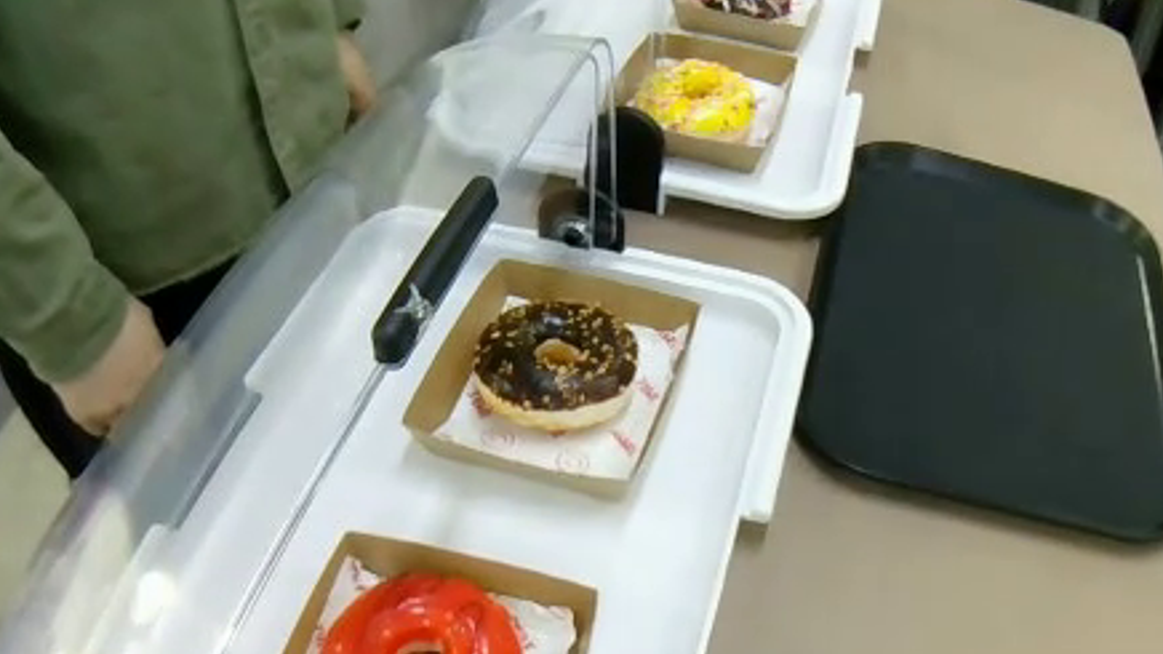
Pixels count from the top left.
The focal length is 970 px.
Prompt: In terms of the image's left and right, which way does the black tray at column 993, row 367 go to reach the red donut at column 444, row 615?
Response: left

Prompt: Compared to the yellow donut at column 702, row 100, does the red donut at column 444, row 615 lie to the left or the right in this wrist-camera image?
Response: left

Prompt: Is the yellow donut at column 702, row 100 less than 15 centimetres in width? (Y/N)
Response: Y

Prompt: quick one: in the image, would the red donut at column 444, row 615 go down or up to get to the yellow donut at column 702, row 100?
Response: up

Prompt: Against the yellow donut at column 702, row 100 as a reference, what is the depth of the red donut at column 444, row 615 relative to the camera? Answer farther or closer.
Response: closer

